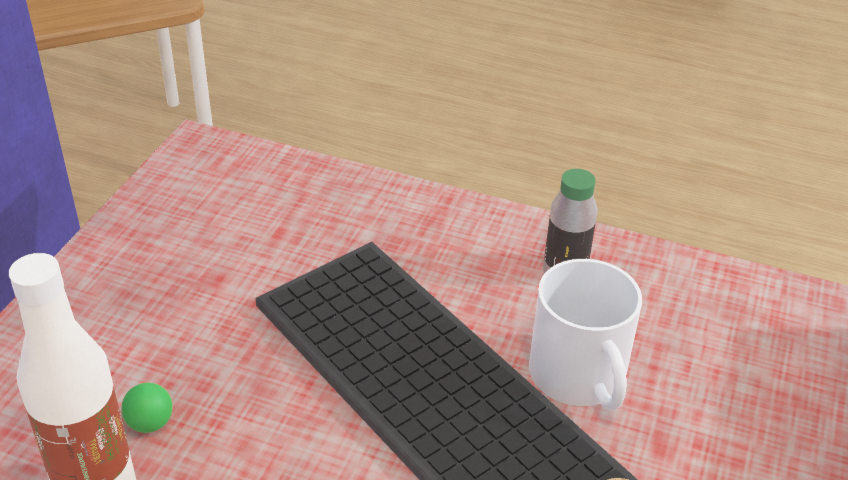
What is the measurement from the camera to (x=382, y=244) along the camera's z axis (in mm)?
1060

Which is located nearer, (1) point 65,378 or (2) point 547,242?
(1) point 65,378

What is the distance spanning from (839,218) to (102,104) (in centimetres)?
169.9

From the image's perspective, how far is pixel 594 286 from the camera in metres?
0.930

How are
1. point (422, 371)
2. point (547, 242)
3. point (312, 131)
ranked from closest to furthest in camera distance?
point (422, 371)
point (547, 242)
point (312, 131)

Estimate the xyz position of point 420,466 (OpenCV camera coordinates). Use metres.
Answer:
(-0.003, 0.175, 0.844)

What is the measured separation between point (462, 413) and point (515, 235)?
24.6cm

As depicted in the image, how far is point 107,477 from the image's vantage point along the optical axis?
2.588 ft

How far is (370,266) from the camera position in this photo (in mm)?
1010

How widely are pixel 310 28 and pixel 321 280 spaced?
1993mm

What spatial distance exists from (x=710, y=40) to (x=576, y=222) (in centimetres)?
208.1

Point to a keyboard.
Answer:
[427, 377]

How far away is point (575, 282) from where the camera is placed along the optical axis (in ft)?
3.046

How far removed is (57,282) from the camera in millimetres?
686

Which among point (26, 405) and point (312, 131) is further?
point (312, 131)

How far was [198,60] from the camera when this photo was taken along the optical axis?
2.106 meters

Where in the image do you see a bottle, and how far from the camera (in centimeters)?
[571, 219], 97.2 centimeters

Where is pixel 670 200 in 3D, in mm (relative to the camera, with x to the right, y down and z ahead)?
(537, -86, 2375)

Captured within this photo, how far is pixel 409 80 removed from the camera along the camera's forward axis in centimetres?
270.7
